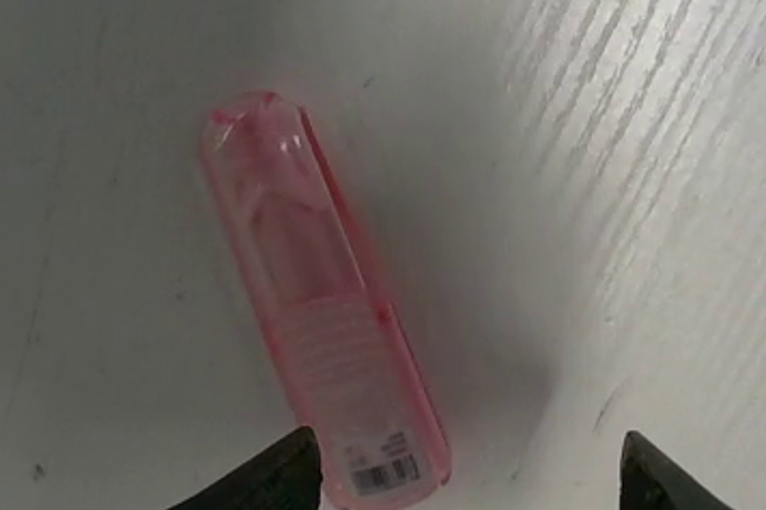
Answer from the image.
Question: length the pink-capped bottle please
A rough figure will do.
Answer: 83 mm

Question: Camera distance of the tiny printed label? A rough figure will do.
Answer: 168 mm

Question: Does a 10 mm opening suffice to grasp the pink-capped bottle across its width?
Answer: no

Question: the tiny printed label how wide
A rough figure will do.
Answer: 13 mm

